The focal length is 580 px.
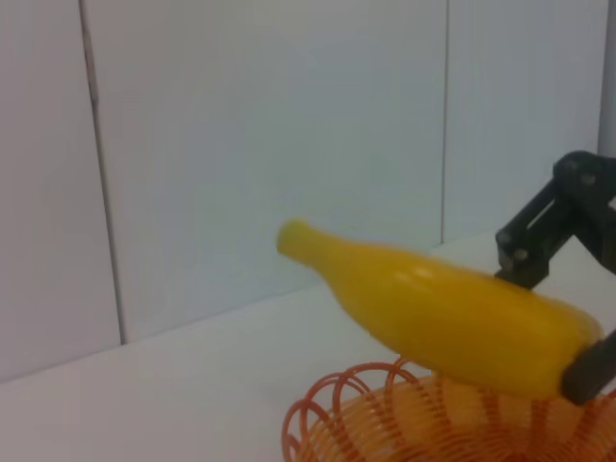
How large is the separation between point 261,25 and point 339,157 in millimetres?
141

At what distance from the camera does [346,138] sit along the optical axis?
547 mm

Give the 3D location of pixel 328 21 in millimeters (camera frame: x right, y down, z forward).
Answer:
(23, -182, 505)

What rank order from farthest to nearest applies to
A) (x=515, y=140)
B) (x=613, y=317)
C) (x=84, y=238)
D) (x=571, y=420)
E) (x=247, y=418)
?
(x=515, y=140), (x=613, y=317), (x=84, y=238), (x=247, y=418), (x=571, y=420)

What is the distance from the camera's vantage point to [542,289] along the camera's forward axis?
536 mm

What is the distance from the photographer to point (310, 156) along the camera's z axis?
0.524 m

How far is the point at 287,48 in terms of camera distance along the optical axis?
19.04 inches

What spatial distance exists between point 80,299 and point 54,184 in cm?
8.5

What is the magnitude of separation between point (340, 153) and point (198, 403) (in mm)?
274

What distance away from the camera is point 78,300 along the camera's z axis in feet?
1.373

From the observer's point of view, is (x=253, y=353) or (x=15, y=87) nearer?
(x=15, y=87)

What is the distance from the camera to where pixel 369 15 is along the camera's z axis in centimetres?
53.3

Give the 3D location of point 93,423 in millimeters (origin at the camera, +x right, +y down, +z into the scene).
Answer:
(-122, 112, 349)

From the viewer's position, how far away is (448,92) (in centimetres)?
62.7

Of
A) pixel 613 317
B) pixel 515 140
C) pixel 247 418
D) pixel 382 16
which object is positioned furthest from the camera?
pixel 515 140

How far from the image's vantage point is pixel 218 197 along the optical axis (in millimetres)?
473

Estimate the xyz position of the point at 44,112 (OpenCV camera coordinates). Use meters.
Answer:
(-0.163, -0.078, 0.377)

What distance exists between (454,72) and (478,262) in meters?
0.203

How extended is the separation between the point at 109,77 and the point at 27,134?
6.5 cm

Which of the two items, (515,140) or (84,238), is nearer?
(84,238)

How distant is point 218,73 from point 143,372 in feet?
0.742

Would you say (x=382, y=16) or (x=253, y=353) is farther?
(x=382, y=16)

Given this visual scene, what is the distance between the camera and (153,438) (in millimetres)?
332
